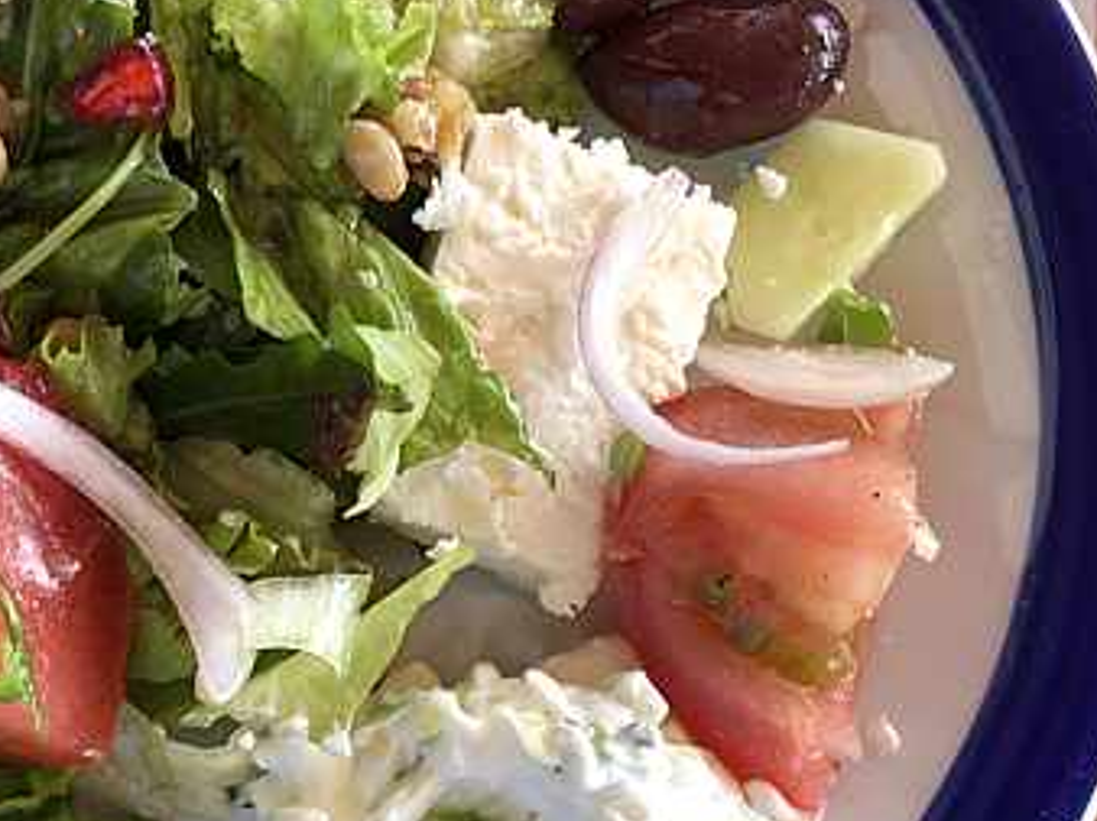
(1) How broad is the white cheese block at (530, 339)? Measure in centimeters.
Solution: 3.4cm
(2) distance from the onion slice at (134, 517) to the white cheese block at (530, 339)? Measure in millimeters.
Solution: 62mm
